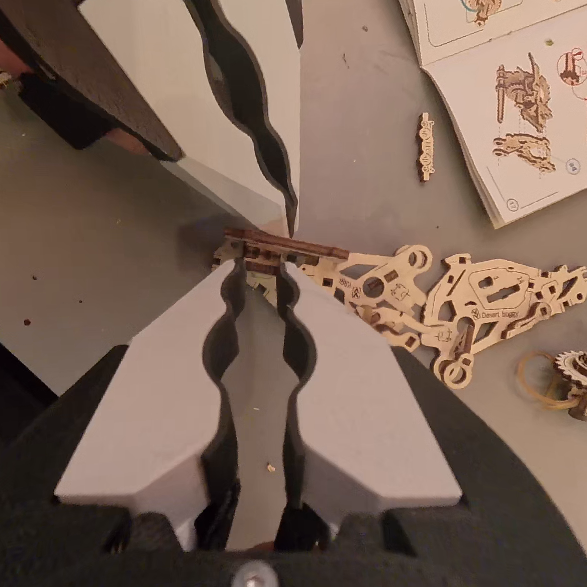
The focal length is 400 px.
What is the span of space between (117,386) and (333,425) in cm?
4.4

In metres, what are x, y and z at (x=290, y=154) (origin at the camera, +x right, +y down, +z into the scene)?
(-0.002, -0.049, 0.145)

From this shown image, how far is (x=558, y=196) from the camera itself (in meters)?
0.211

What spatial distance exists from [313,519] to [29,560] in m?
0.160

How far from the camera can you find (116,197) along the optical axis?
0.573 feet

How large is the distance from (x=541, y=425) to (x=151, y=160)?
23.3 centimetres

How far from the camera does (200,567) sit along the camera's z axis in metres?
0.049

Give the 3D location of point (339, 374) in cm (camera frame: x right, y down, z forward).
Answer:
(0.9, 1.8, 8.7)

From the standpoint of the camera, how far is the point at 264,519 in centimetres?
18.4

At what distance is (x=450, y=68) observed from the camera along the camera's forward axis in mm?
208

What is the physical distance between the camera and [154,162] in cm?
17.9

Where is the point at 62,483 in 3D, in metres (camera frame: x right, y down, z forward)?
(-0.037, 0.031, 0.061)

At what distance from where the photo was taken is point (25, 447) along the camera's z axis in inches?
2.59

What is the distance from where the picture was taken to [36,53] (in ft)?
0.279

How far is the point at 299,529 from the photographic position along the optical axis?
0.186m
